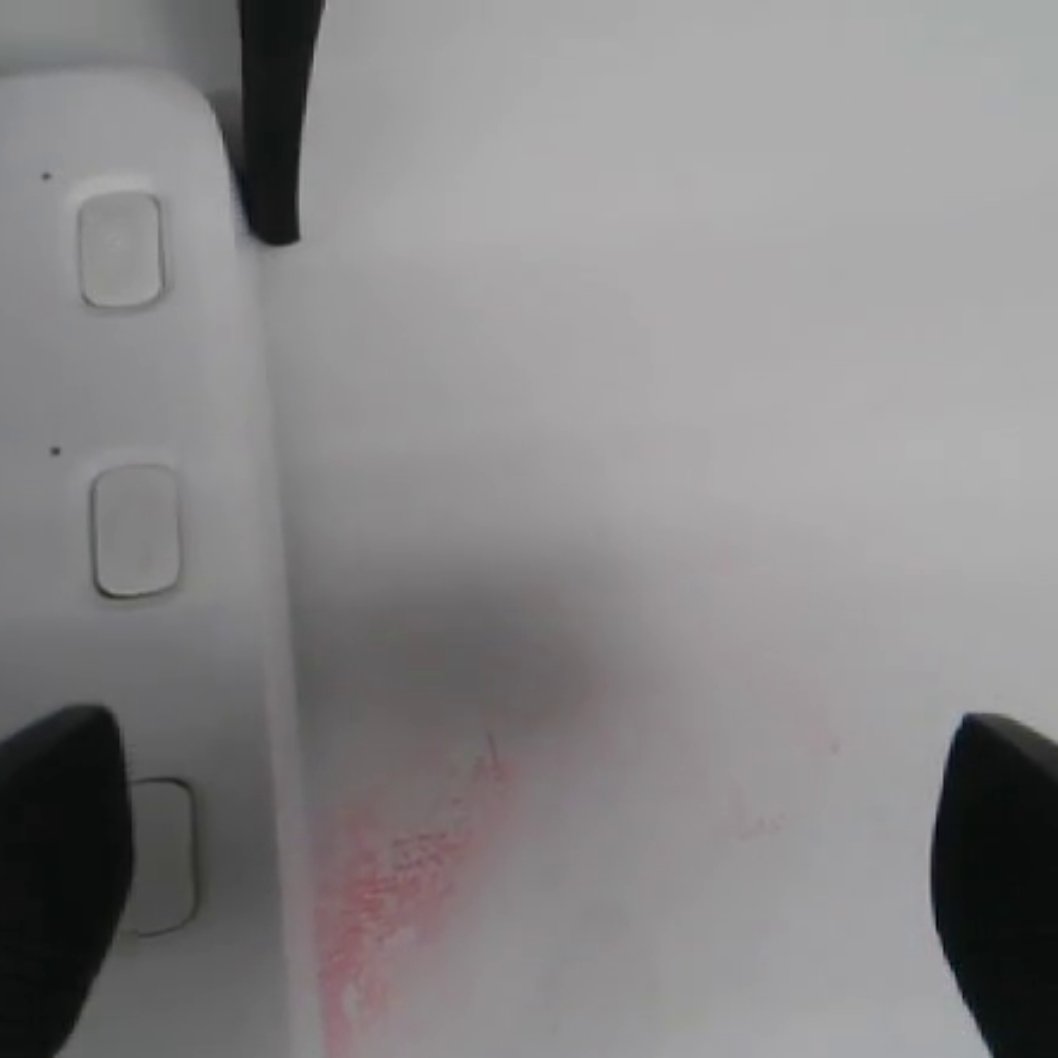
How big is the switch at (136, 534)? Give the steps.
True span: about 1.8 cm
Edge pixels: (136, 465), (136, 597)
Apparent span = 597 - 465 = 132 px
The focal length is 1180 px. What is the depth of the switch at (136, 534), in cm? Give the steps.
Depth = focal length * true span / apparent span = 1180 * 1.8 / 132 = 16.1 cm
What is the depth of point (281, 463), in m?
0.190
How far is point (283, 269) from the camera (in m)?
0.198
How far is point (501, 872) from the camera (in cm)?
17.6
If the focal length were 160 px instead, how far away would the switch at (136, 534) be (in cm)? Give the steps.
Depth = focal length * true span / apparent span = 160 * 1.8 / 132 = 2.2 cm
